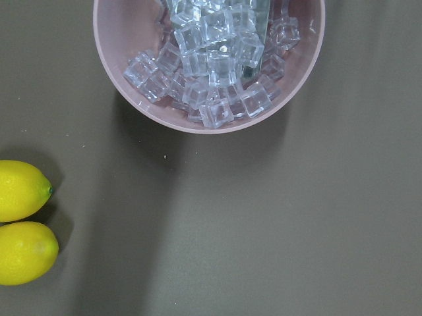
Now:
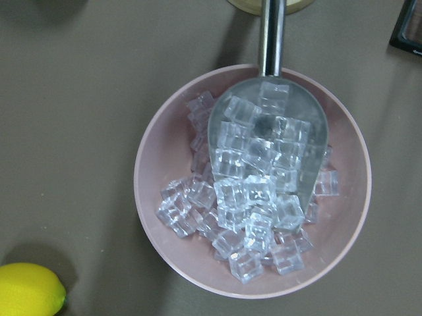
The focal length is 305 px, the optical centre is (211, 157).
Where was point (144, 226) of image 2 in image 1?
[110, 75]
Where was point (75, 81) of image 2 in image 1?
out of view
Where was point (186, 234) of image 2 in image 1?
[157, 98]
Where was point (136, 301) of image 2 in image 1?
[123, 191]
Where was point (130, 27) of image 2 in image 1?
out of view
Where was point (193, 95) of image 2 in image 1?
out of view
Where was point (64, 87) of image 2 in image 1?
out of view
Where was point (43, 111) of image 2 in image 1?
[10, 17]
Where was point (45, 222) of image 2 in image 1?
[24, 125]
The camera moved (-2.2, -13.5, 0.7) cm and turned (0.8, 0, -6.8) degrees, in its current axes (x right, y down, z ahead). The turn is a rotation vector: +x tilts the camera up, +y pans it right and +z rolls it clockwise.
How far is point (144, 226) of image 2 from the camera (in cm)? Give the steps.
Match in image 1: (110, 75)
Lens distortion: small
Without the rotation = (110, 75) rotated by (-0.8, 0, 6.8) degrees = (121, 68)
Shift in y = 68 - 226 = -158 px
Pixels from centre = 68 - 157 = -89 px
Depth = (focal length * move down - pixels from centre * move ahead) / shift = (305 * (-13.5) - (-89) * 0.7) / (-158) = (-4117.5 - (-62.3)) / (-158) = -4055.2 / (-158) = 25.7 cm
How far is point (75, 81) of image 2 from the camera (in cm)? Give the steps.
Match in image 1: out of view, so can't triangulate
Estimated depth ≈ 35.4 cm
